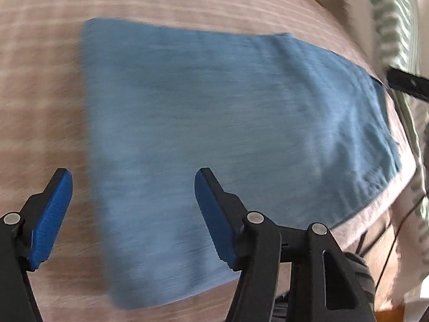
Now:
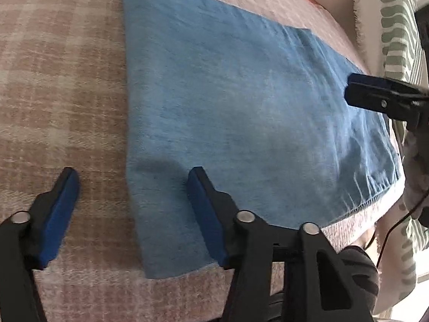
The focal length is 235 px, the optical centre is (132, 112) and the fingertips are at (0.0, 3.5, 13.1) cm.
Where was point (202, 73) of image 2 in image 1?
[156, 117]
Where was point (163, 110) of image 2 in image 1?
[119, 163]
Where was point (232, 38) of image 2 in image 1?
[193, 69]
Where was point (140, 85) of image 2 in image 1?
[95, 144]
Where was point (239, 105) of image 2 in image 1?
[199, 141]
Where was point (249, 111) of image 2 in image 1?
[211, 146]
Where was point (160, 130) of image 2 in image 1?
[115, 183]
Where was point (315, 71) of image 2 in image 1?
[292, 80]
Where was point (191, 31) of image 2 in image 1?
[146, 74]
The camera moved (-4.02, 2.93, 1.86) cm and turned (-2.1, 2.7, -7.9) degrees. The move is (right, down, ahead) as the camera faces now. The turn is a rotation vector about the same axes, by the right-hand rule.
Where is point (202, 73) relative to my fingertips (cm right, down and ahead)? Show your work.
Same point in image 1: (156, 117)
Lens distortion: small
Without the rotation = (156, 117) rotated by (2.1, -2.7, 7.9) degrees = (145, 111)
Disparity in x = 145 - 202 = -57 px
Pixels from centre = 145 - 132 = 13 px
Depth = (focal length * move right - pixels from centre * move ahead) / disparity = (235 * (-4.02) - 13 * 1.86) / (-57) = (-944.7 - 24.18) / (-57) = -968.88 / (-57) = 17.0 cm
Right of the camera: about 5.2 cm
Down from the camera: about -3.0 cm
Offset = (right, down, depth) - fingertips = (5.2, -3.0, 17.0) - (0.0, 3.5, 13.1) = (5.2, -6.5, 3.9) cm
Is that point where the fingertips would close? no
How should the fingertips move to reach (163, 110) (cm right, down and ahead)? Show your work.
Same point in image 1: (119, 163)
Lens distortion: small
Without the rotation = (119, 163) rotated by (2.1, -2.7, 7.9) degrees = (102, 151)
Disparity in x = 102 - 163 = -61 px
Pixels from centre = 102 - 132 = -30 px
Depth = (focal length * move right - pixels from centre * move ahead) / disparity = (235 * (-4.02) - (-30) * 1.86) / (-61) = (-944.7 - (-55.8)) / (-61) = -888.9 / (-61) = 14.6 cm
Right of the camera = (x - centre x) * depth / focal length = (163 - 132) * 14.6 / 235 = 1.9 cm
Down from the camera = (y - centre y) * depth / focal length = (110 - 112) * 14.6 / 235 = -0.1 cm
Offset = (right, down, depth) - fingertips = (1.9, -0.1, 14.6) - (0.0, 3.5, 13.1) = (1.9, -3.6, 1.5) cm
Is that point where the fingertips would close? no
